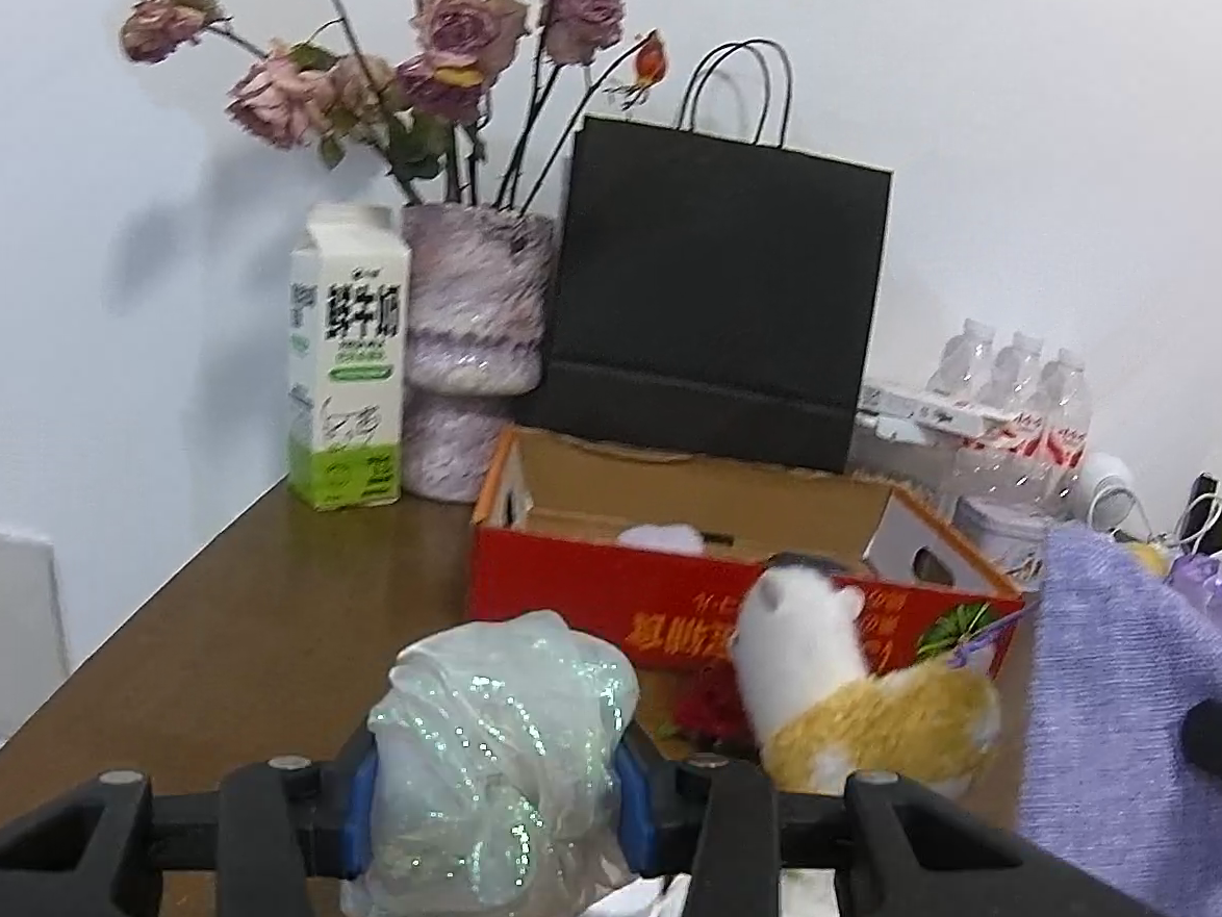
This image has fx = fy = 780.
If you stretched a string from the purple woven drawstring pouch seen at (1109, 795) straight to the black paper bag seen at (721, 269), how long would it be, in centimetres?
Roughly 48.6 cm.

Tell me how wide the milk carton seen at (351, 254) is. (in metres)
Roughly 0.086 m.

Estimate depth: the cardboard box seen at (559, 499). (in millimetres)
Roughly 619 mm.

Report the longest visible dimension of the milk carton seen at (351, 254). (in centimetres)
Roughly 23.7 cm.

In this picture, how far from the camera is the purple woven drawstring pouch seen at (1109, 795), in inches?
Roughly 6.4 in.

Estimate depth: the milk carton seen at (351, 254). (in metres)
Roughly 0.532 m.

